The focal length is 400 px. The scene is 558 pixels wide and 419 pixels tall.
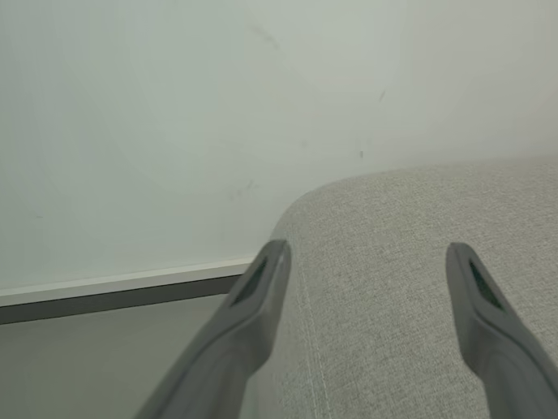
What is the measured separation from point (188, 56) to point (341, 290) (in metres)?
0.412

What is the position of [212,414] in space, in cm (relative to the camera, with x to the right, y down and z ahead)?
(-1.1, 3.5, 7.0)

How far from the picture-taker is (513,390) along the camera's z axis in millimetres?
59

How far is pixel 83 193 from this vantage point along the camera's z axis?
0.649 metres

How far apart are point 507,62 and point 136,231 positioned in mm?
645

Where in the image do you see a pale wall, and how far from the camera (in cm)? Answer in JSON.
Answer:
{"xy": [260, 27], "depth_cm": 53.9}

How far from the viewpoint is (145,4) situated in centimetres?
52.5

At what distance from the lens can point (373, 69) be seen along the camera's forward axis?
0.569m

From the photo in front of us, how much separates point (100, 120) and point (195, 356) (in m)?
0.579

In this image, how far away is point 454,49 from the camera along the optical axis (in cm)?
55.6

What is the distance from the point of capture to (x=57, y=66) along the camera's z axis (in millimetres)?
558

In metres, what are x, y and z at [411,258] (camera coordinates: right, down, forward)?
(0.091, 0.034, 0.264)

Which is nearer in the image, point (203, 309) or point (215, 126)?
point (215, 126)

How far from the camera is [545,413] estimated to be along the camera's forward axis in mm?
53

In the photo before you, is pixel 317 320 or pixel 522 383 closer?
pixel 522 383

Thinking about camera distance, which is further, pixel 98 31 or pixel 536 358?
pixel 98 31

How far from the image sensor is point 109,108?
0.586 m

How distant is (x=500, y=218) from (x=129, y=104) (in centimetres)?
49.7
